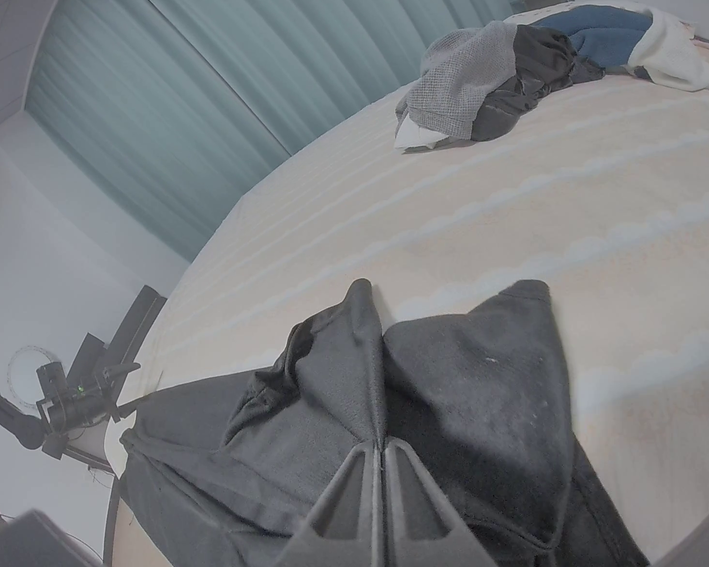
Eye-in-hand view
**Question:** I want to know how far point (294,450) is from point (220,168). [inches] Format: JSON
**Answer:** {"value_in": 77.7}

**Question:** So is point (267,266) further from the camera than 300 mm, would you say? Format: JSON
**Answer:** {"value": true}

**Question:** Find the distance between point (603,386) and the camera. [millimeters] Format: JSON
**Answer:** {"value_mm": 71}

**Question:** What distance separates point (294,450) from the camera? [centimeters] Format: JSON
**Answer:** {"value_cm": 13.8}

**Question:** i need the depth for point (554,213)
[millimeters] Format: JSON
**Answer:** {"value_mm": 140}

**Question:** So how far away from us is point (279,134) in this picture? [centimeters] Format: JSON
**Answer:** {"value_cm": 141.6}

